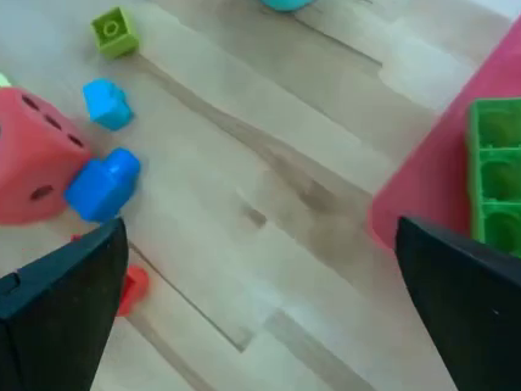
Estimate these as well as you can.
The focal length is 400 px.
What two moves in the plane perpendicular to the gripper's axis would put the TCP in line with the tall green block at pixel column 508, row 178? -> right: 156 mm / down: 31 mm
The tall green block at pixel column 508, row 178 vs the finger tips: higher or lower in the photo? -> higher
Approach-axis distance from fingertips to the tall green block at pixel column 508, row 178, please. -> 127 mm
